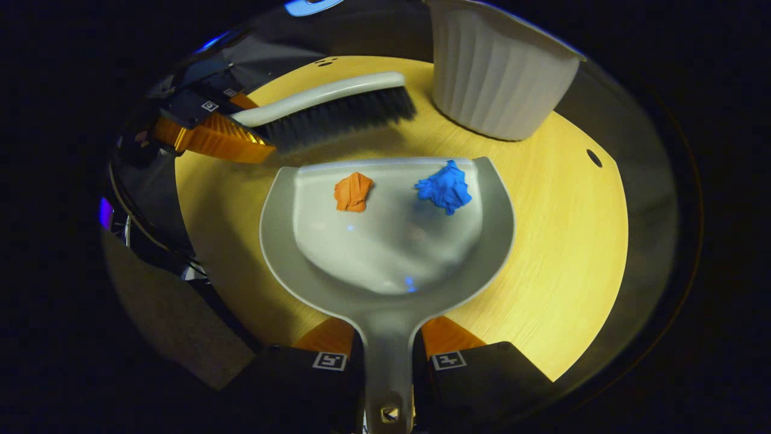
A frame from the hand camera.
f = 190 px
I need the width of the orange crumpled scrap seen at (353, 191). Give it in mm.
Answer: 31 millimeters
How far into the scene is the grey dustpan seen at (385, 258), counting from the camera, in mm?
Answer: 159 millimeters
